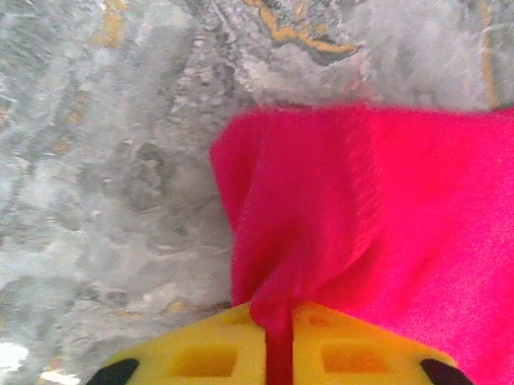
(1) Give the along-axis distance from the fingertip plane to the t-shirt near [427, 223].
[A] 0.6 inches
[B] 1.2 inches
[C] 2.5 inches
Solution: [B]
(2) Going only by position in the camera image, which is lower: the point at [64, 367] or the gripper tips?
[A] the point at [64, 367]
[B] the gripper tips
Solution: [A]
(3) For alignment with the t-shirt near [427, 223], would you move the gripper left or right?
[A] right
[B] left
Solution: [A]
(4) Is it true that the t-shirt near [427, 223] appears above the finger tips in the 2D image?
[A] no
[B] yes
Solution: [B]
